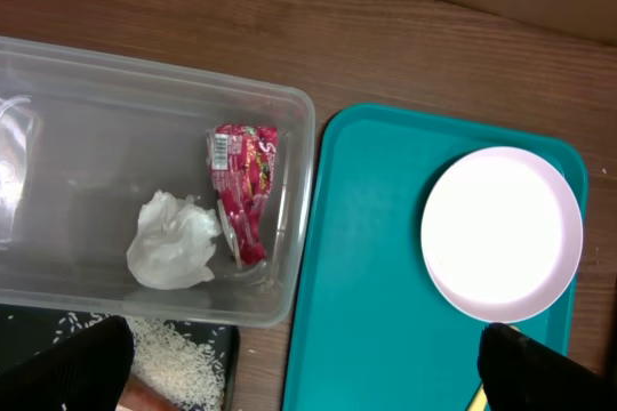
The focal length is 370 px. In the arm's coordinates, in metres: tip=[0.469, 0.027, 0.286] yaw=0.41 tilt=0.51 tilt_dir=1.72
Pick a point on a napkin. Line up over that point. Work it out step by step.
Napkin: pixel (175, 241)
Where the gripper would land: (267, 253)
Offset right in the picture ≈ -0.079 m
Offset up in the picture ≈ 0.011 m
Picture right, in the arm's axes = (cos(yaw), sin(yaw)) = (cos(0.41), sin(0.41)) = (0.917, 0.399)
Picture up, in the arm's axes = (-sin(yaw), cos(yaw)) = (-0.399, 0.917)
Move = offset right * picture right + offset up * picture up = -0.079 * (0.917, 0.399) + 0.011 * (-0.399, 0.917) = (-0.077, -0.021) m
Goal = tip + move = (0.469, 0.027) + (-0.077, -0.021) = (0.392, 0.006) m
Distance to move = sqrt((-0.077)^2 + (-0.021)^2) = 0.080 m
Already lined up (within 0.02 m)? 0.080 >= 0.02, so no
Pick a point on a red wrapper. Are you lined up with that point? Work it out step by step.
Red wrapper: pixel (247, 188)
Where the gripper would land: (267, 253)
Offset right in the picture ≈ -0.020 m
Offset up in the picture ≈ 0.060 m
Picture right, in the arm's axes = (cos(yaw), sin(yaw)) = (cos(0.41), sin(0.41)) = (0.917, 0.399)
Picture up, in the arm's axes = (-sin(yaw), cos(yaw)) = (-0.399, 0.917)
Move = offset right * picture right + offset up * picture up = -0.020 * (0.917, 0.399) + 0.060 * (-0.399, 0.917) = (-0.042, 0.047) m
Goal = tip + move = (0.469, 0.027) + (-0.042, 0.047) = (0.427, 0.074) m
Distance to move = sqrt((-0.042)^2 + 0.047^2) = 0.063 m
Lined up (within 0.02 m)? 0.063 >= 0.02, so no
